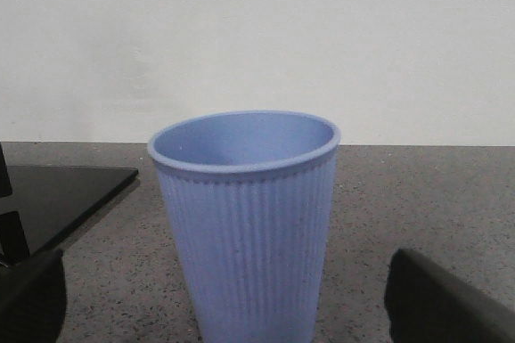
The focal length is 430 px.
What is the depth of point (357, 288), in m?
0.257
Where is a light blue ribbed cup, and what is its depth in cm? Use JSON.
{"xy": [246, 175], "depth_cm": 15.4}
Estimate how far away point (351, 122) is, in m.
0.478
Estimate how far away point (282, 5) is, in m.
0.462
